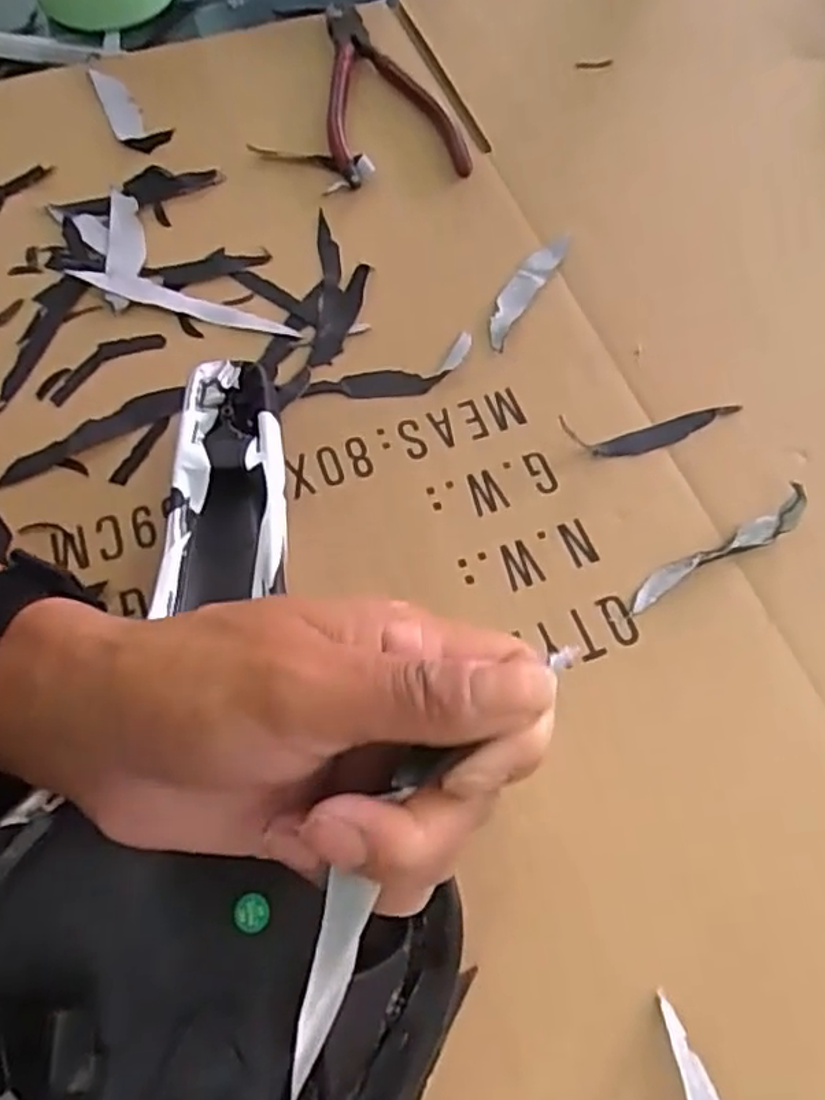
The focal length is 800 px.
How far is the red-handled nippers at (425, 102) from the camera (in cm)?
43.8
